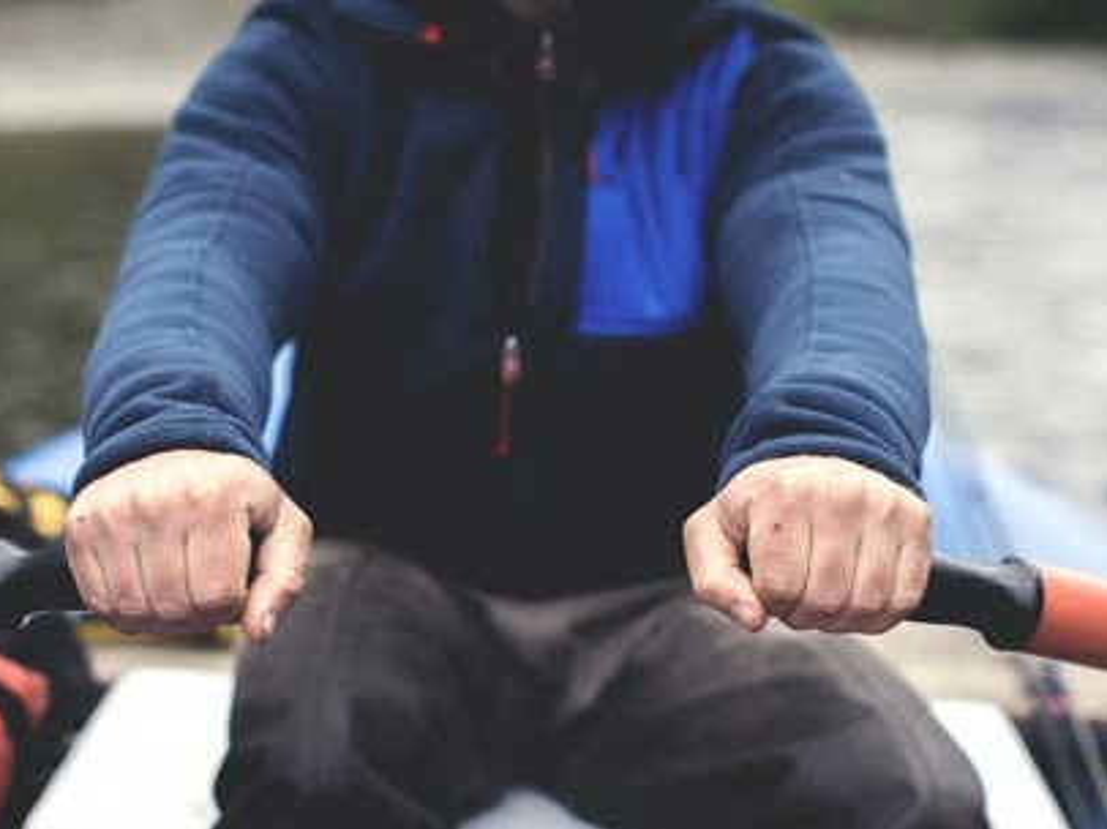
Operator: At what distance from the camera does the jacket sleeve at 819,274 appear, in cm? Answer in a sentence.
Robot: Measured from the camera, the jacket sleeve at 819,274 is 142.3 centimetres away.
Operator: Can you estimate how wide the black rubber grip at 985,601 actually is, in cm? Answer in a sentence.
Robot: The width of the black rubber grip at 985,601 is 3.7 centimetres.
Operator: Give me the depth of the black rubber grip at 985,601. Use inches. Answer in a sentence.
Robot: The distance between the lens and the black rubber grip at 985,601 is 49.3 inches.
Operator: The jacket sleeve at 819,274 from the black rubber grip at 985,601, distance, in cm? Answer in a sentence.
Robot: The straight-line distance between the jacket sleeve at 819,274 and the black rubber grip at 985,601 is 26.9 centimetres.
